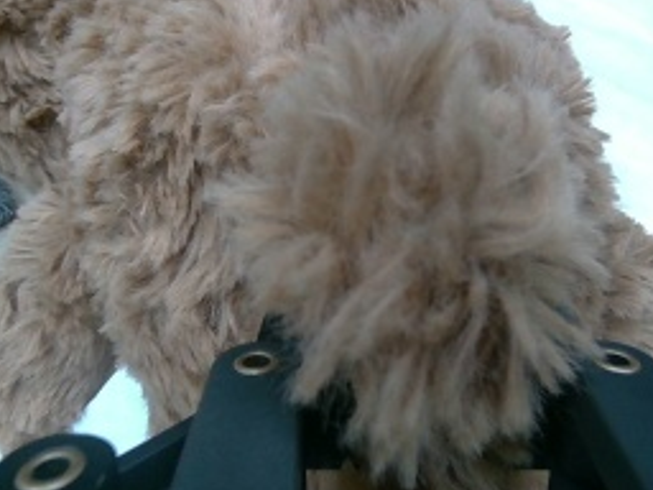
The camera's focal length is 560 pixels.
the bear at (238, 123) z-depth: 9.3 centimetres
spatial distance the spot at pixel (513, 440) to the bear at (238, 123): 6.4 centimetres
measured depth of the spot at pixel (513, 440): 7.4 centimetres
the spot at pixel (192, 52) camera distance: 10.7 centimetres
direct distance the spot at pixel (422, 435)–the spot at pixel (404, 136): 3.9 centimetres
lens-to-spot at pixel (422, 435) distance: 7.0 centimetres
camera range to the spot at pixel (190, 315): 9.5 centimetres
